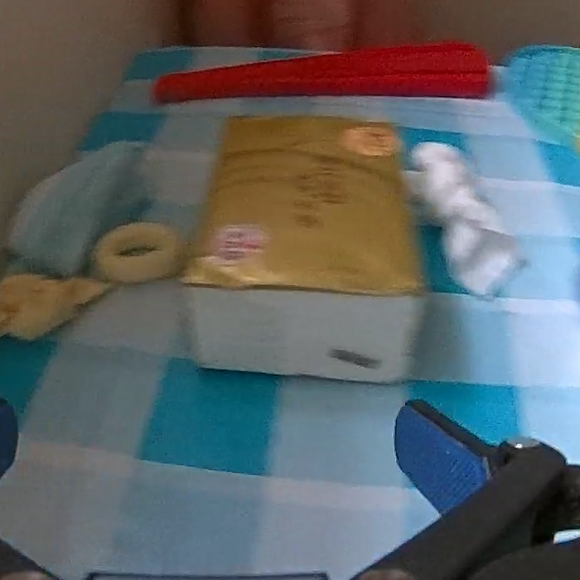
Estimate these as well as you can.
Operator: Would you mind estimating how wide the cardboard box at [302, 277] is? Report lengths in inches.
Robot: 3.7
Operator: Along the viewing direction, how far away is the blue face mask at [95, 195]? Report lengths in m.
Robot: 0.342
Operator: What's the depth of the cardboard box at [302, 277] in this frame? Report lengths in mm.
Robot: 240
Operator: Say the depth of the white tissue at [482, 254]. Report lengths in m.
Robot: 0.317
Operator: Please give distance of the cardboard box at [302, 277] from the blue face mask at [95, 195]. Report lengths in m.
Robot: 0.149
